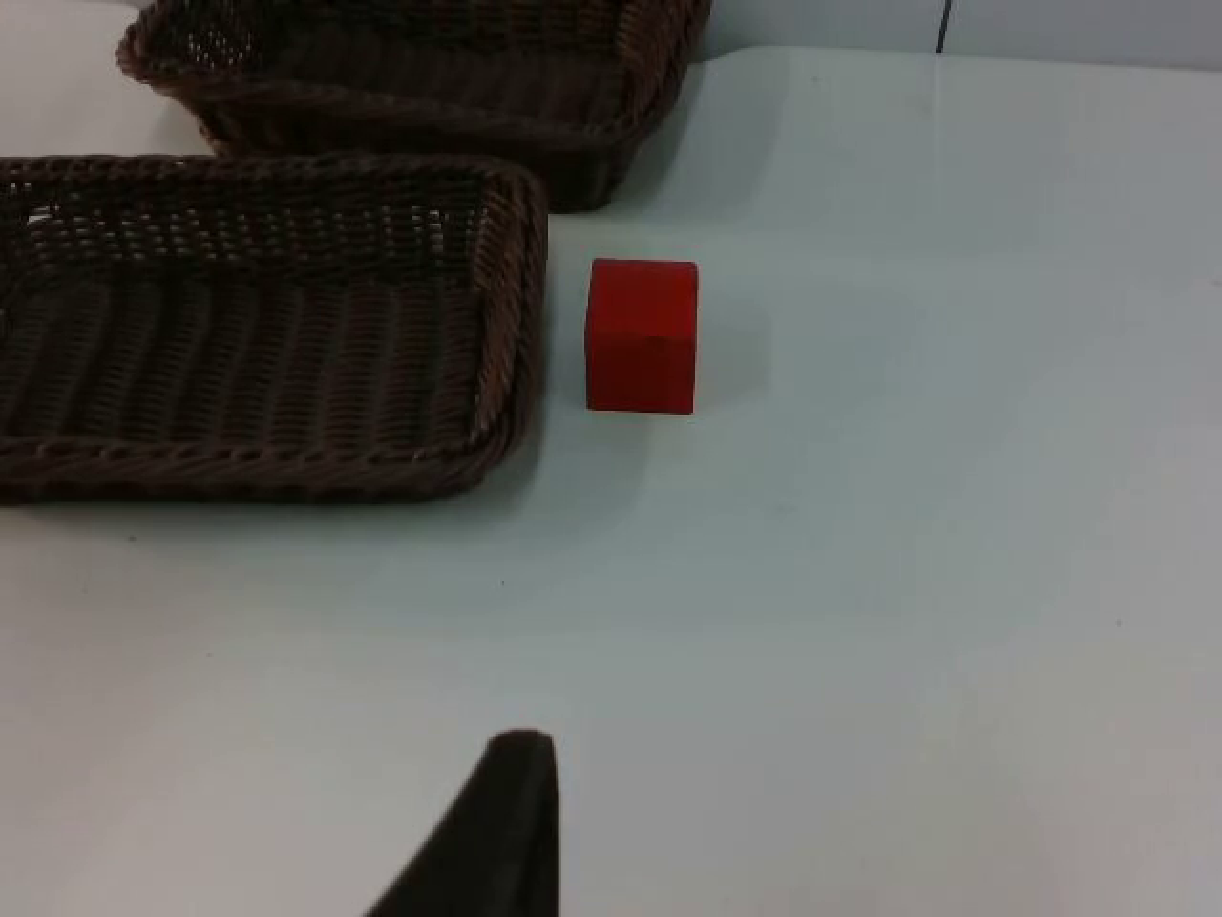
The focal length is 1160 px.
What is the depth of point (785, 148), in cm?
65.4
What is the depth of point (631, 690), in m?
0.433
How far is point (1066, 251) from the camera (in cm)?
59.0
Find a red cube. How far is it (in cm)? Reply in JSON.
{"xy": [642, 337], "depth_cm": 48.7}
